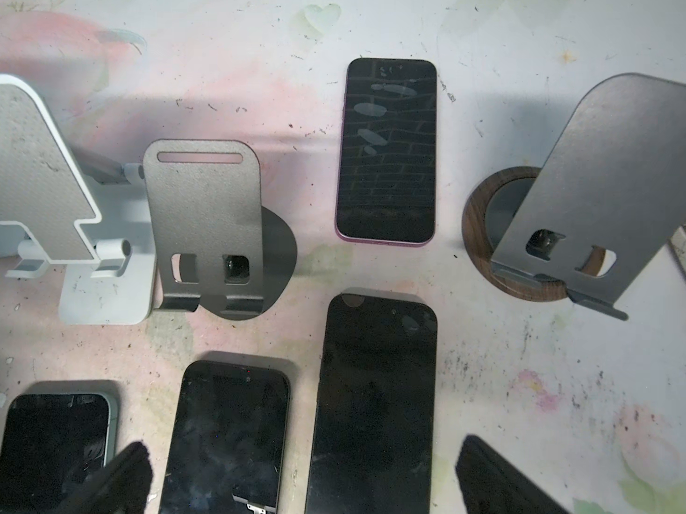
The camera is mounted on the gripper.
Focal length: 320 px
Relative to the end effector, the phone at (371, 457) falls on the right.
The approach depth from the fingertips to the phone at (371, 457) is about 6.2 cm.
